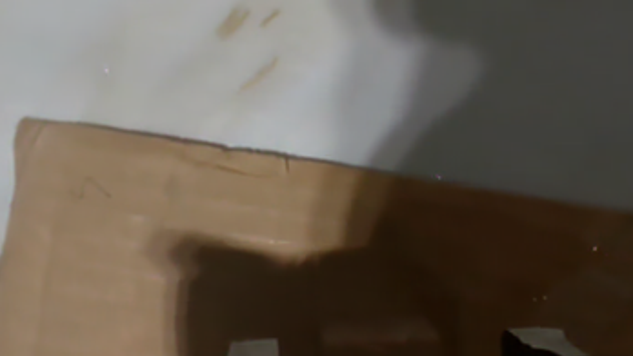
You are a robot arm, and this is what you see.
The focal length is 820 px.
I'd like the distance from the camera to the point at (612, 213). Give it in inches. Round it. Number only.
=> 9
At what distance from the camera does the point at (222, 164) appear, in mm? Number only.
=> 230
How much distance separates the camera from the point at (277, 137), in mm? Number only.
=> 232
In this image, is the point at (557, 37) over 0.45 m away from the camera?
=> No.
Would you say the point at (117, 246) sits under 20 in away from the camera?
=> Yes.
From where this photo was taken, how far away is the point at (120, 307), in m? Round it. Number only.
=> 0.23
